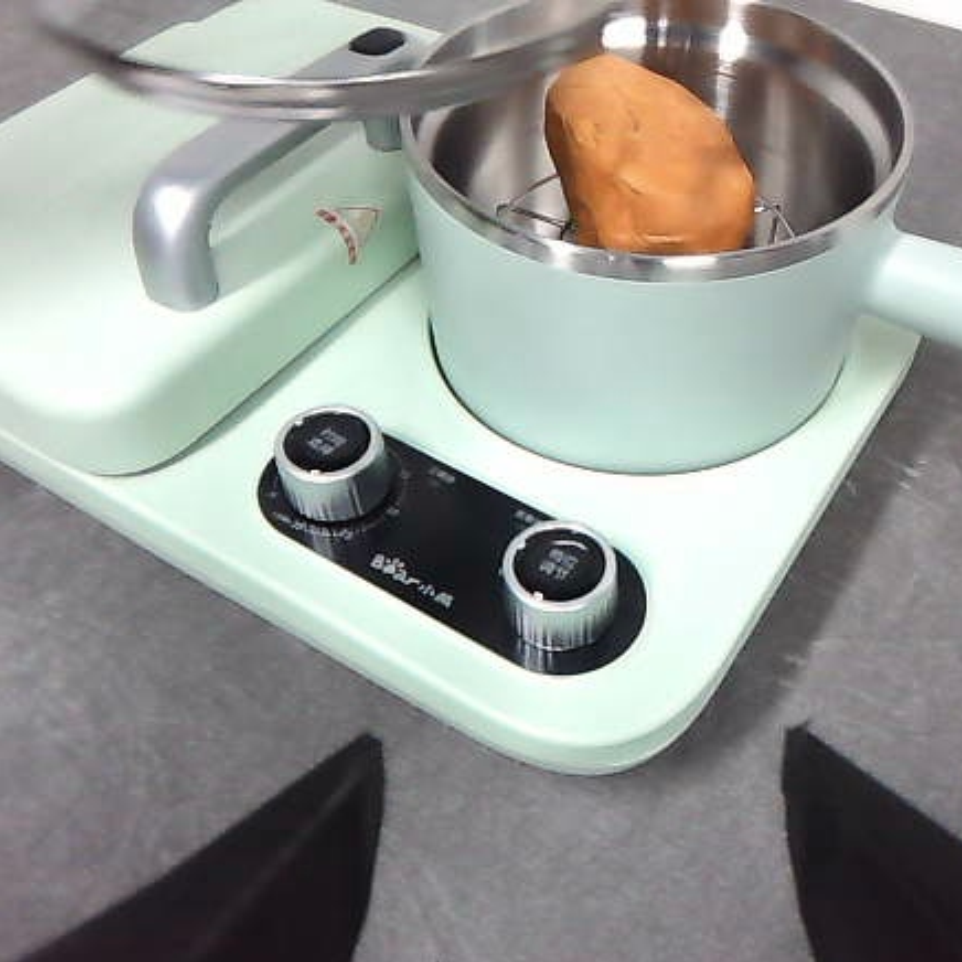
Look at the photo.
With y pointing up, when moving the mouse from the small steamer at pixel (649, 332) to the orange-brown potato at pixel (645, 153), is the vertical offset positive or negative? Positive
To keep the small steamer at pixel (649, 332) in view, which half of the photo should you cover, the right or left? Left
